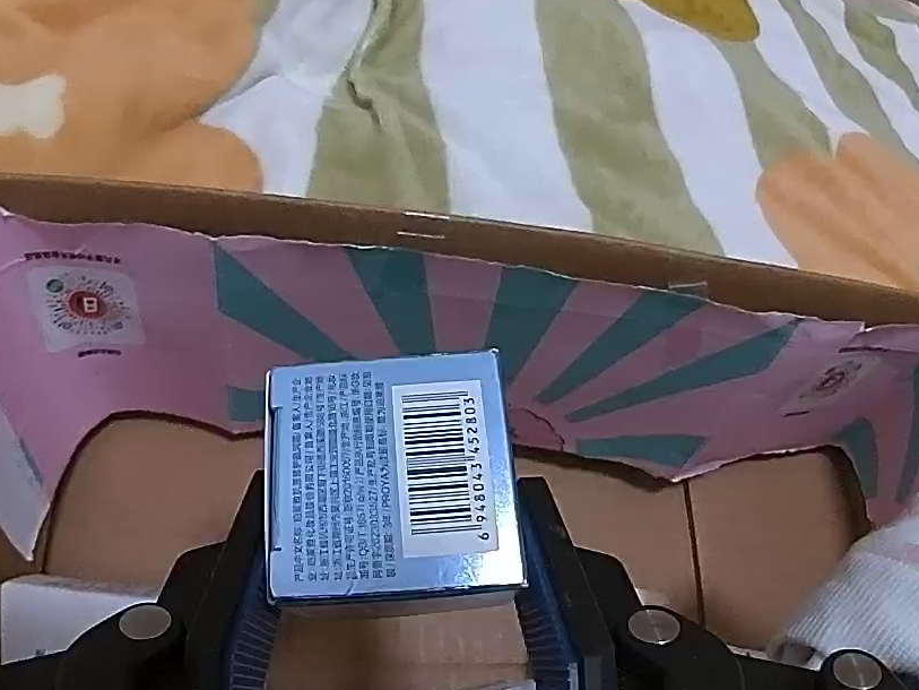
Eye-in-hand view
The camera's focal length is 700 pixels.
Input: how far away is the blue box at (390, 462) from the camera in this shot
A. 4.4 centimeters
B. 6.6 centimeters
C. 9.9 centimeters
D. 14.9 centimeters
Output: C. 9.9 centimeters
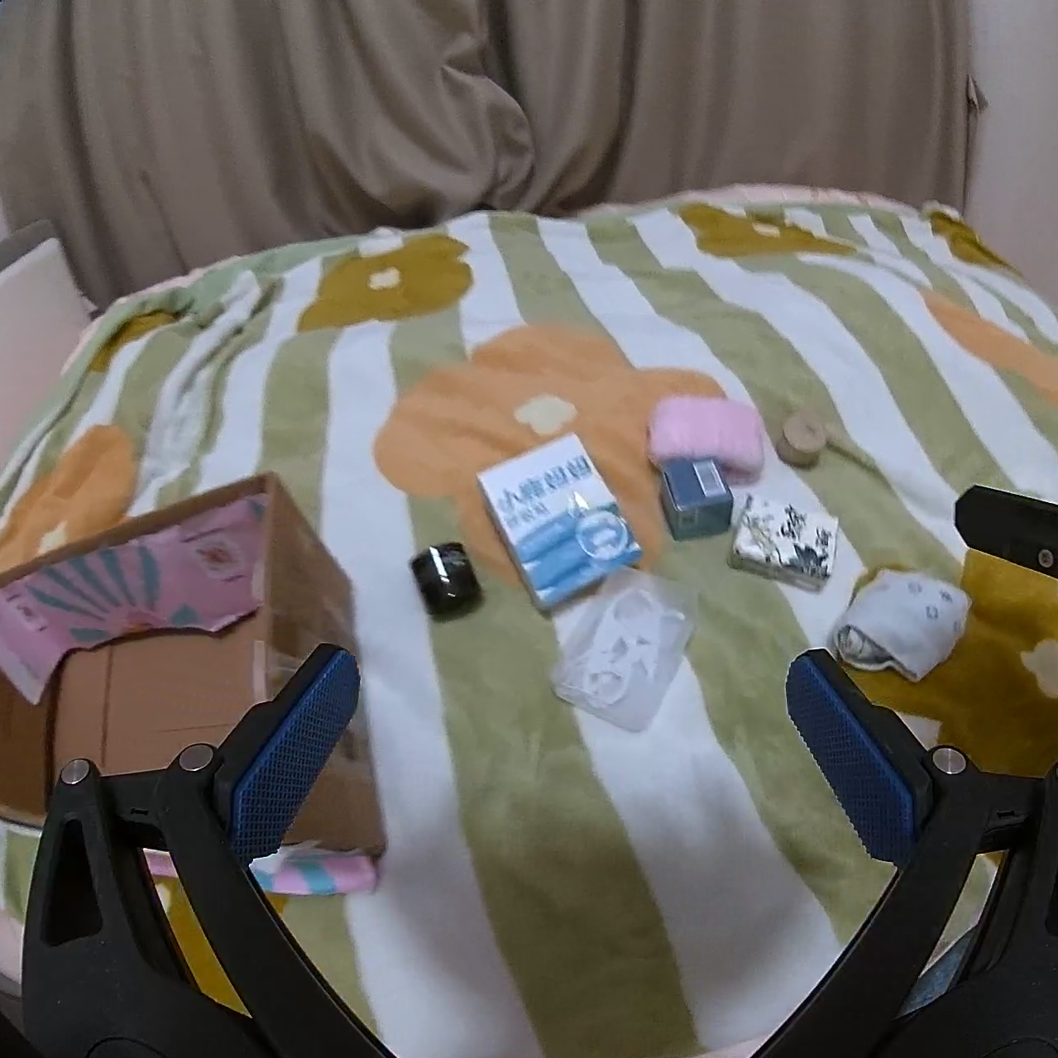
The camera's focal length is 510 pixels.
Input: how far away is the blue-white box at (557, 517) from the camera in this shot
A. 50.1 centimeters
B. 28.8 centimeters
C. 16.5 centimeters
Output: B. 28.8 centimeters
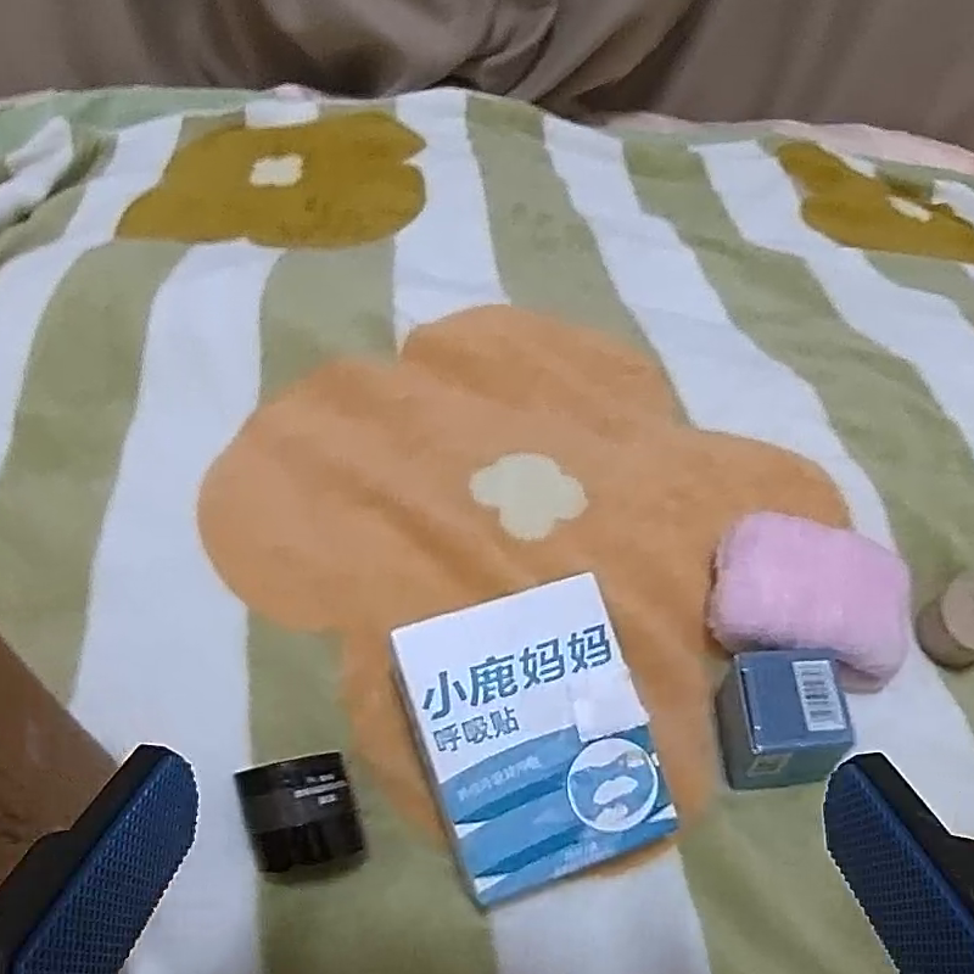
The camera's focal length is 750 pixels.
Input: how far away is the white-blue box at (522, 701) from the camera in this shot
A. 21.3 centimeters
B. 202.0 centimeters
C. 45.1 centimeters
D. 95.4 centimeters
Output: A. 21.3 centimeters
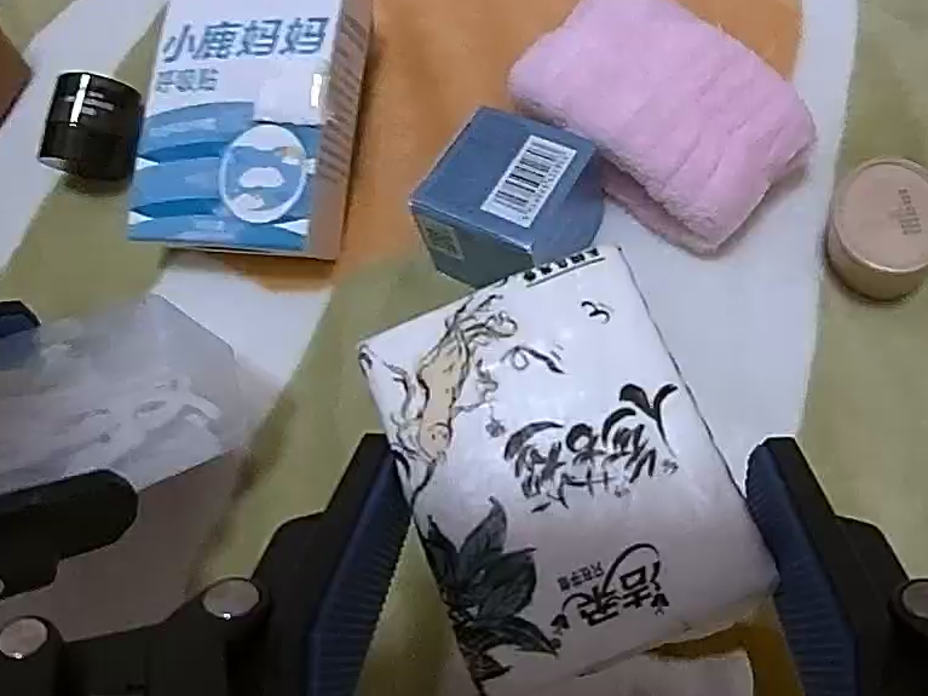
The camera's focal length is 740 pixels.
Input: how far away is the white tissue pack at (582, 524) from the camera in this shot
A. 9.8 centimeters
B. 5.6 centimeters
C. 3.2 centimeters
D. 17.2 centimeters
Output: A. 9.8 centimeters
